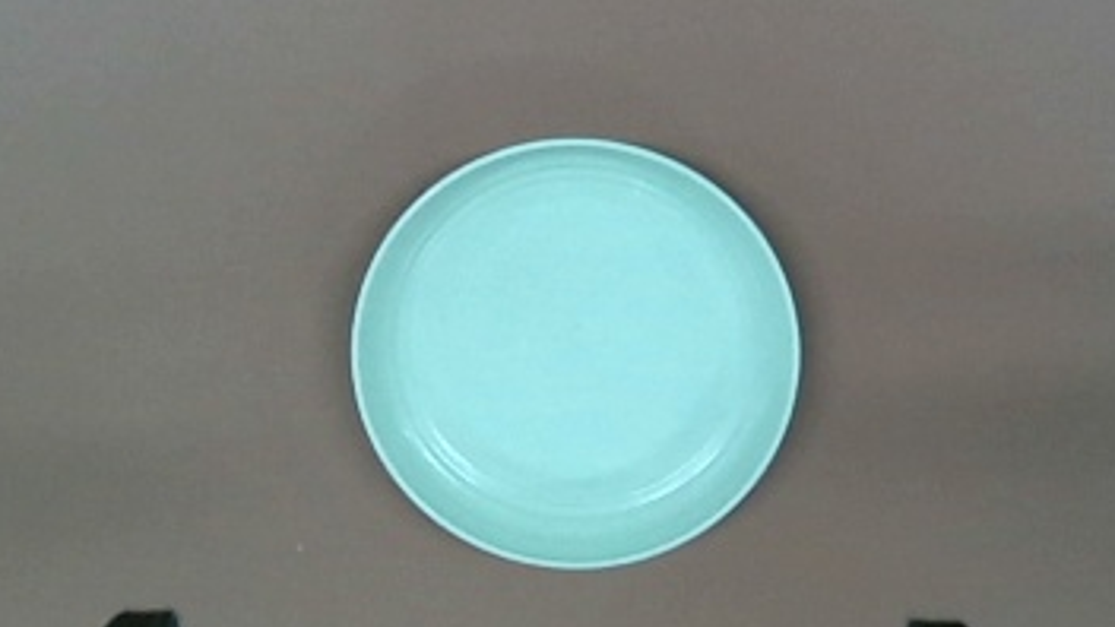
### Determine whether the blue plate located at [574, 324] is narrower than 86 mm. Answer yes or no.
No

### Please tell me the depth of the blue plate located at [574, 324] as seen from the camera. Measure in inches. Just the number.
22.1

